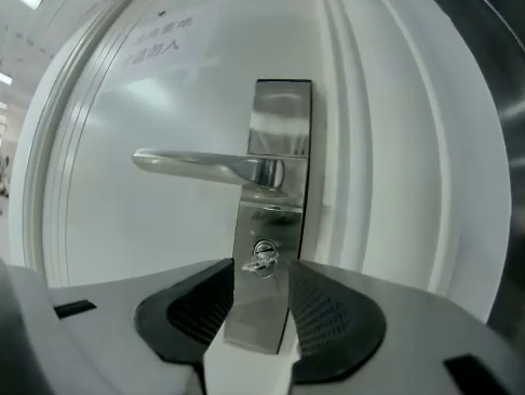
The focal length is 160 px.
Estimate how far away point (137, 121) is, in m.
0.225
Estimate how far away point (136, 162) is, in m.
0.124
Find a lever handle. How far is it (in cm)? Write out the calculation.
Position in the image: (229, 169)
Opposite edges: (206, 180), (210, 153)
Size in the image = √((210 − 206)² + (180 − 153)²) = 27 px
Physical size ≈ 2.0 cm
Distance from the camera = focal length × physical size / size in the image = 160 × 2.0 / 27 = 11.9 cm
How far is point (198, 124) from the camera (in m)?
0.199
